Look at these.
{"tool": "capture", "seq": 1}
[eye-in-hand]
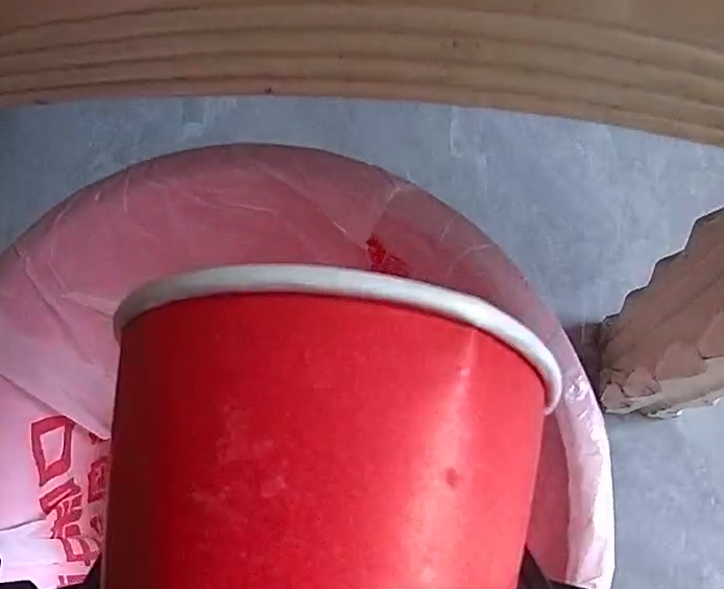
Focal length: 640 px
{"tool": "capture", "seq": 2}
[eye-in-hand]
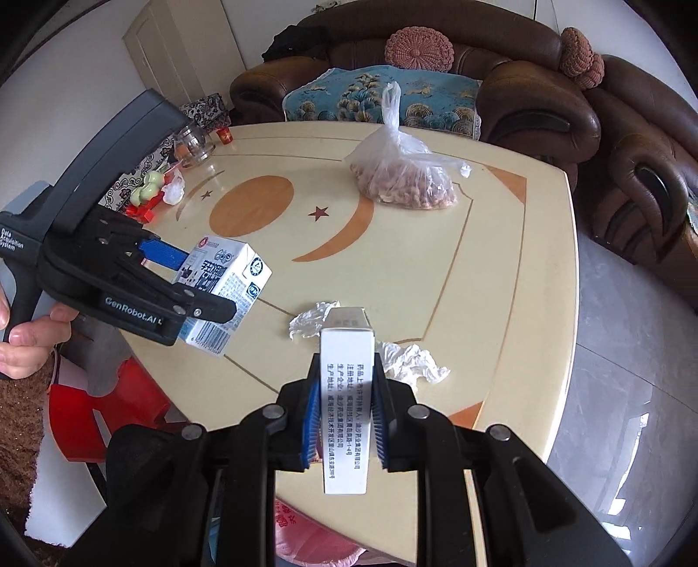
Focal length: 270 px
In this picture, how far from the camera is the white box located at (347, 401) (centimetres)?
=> 9.2 centimetres
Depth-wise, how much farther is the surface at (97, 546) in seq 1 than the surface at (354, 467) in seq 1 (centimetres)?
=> 22.0 centimetres
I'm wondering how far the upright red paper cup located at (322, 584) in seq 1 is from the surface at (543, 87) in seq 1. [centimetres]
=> 9.8 centimetres
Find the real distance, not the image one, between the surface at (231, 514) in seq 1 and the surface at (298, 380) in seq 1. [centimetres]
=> 1.7 centimetres
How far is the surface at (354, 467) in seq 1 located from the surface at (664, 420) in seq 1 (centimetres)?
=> 43.4 centimetres
